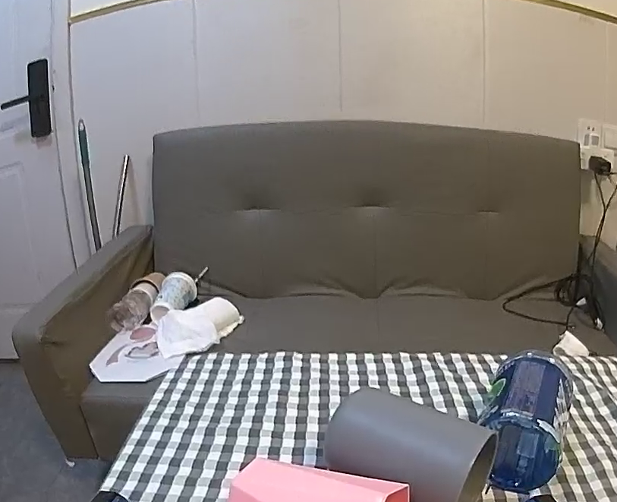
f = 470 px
is point (x=115, y=436) nearer to camera compared to point (x=592, y=93) yes
how much further is point (x=431, y=218) than point (x=151, y=439) from the cam
Use centimetres. 82.8 cm
Say the depth of point (x=193, y=129). Use centimetres. 124.1 cm
What's the depth to point (x=333, y=259)? Use centimetres. 120.7 cm
What's the distance from my viewpoint to point (x=132, y=175)? Use centimetres. 133.4 cm
Distance from point (x=333, y=259) to point (x=132, y=175)? Use centimetres. 65.8 cm
